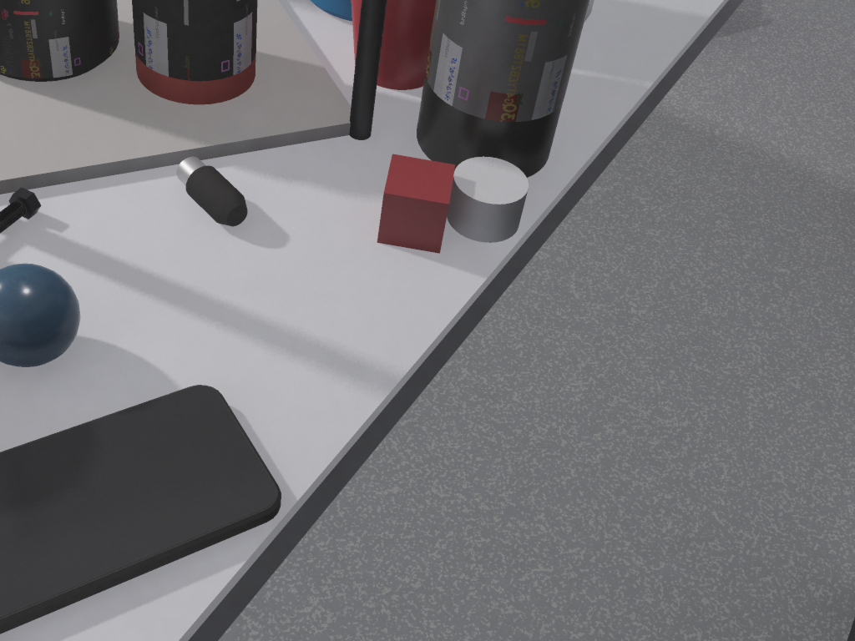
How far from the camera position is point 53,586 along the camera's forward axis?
0.389 meters

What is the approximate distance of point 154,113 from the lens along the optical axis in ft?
1.929

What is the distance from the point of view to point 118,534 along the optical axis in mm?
407

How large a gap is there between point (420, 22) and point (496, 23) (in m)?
0.091

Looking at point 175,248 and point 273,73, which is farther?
point 273,73

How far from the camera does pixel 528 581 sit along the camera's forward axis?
120.1 centimetres

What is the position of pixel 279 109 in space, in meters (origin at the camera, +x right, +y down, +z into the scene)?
(-0.081, -0.115, 0.605)

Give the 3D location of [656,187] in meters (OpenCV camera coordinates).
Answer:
(0.359, -0.209, 1.737)

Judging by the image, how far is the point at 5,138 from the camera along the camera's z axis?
1.828 feet

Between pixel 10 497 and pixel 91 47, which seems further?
pixel 91 47

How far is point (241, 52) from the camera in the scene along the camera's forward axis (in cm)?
59.1

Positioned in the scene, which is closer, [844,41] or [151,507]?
[151,507]

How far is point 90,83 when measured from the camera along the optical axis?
23.60 inches

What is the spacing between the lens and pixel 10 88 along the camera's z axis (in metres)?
0.586

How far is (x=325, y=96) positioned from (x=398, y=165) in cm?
9.9

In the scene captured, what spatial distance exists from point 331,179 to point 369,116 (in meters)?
0.045

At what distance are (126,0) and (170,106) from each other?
4.36 inches
